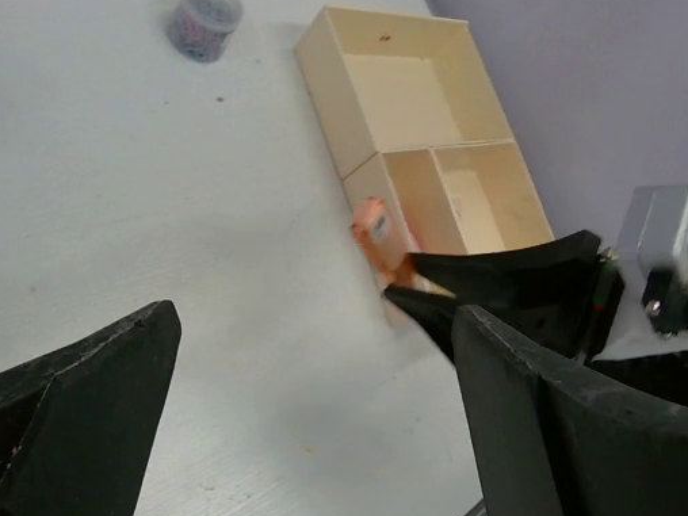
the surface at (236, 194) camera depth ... 505 mm.
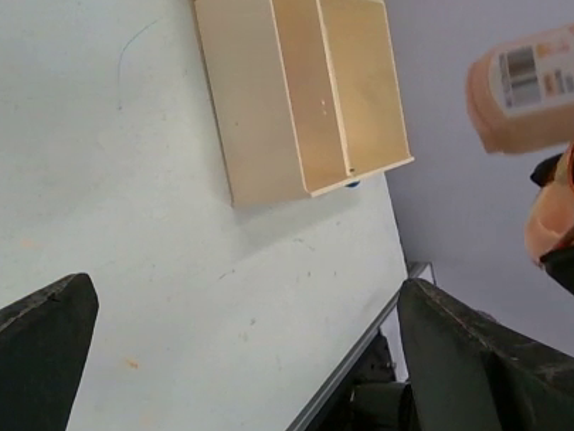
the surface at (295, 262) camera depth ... 523 mm.
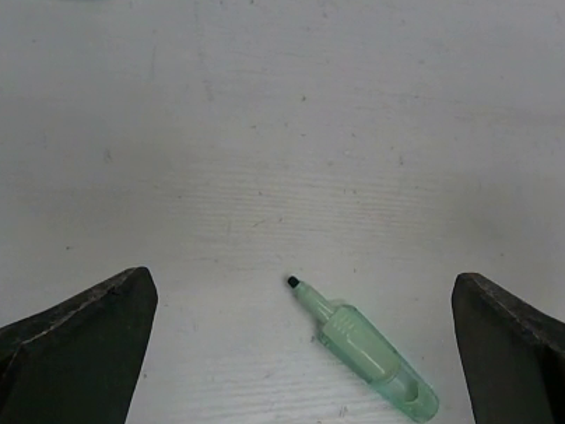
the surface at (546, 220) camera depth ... 347 mm.
